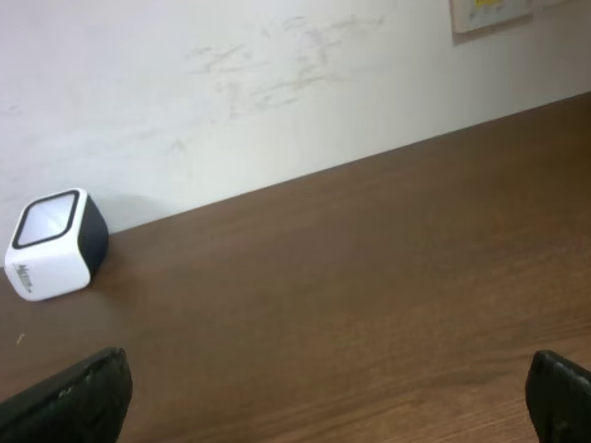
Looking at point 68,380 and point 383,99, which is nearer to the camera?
point 68,380

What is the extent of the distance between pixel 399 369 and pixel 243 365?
0.410 feet

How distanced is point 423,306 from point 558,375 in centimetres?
25.7

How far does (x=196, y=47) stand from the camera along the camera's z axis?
0.53 meters

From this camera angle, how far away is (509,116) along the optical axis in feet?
2.02

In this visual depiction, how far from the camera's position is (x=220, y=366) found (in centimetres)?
33.8

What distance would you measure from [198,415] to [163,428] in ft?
0.09

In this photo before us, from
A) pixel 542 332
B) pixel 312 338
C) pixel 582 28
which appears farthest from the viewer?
pixel 582 28

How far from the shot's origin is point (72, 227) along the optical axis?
20.03 inches

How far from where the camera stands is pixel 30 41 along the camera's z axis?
0.51 m

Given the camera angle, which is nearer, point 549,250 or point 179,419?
point 179,419

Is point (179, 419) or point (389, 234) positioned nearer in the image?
point (179, 419)

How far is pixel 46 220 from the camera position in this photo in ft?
1.74

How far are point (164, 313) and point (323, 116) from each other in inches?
13.43

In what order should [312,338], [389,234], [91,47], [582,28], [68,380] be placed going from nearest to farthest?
[68,380] < [312,338] < [389,234] < [91,47] < [582,28]

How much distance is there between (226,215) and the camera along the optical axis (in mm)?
583

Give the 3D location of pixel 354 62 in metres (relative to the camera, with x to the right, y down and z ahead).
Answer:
(0.082, -0.218, 0.555)

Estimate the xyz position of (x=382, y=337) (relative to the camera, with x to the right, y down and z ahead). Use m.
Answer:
(0.068, 0.090, 0.313)

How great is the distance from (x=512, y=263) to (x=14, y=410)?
358 millimetres

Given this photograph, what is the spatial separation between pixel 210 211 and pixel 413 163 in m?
0.30

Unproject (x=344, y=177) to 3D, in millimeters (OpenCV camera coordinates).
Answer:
(71, -64, 586)

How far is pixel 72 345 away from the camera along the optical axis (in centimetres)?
42.2

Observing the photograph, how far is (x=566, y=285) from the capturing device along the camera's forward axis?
0.992 feet
